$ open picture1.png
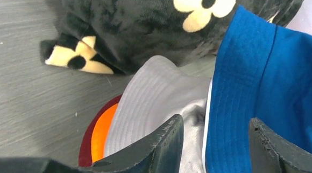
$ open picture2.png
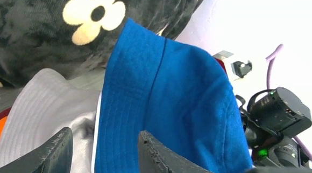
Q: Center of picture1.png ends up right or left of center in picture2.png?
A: Left.
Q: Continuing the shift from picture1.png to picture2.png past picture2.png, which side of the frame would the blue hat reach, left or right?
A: Left.
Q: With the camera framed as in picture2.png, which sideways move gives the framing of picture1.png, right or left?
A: Left.
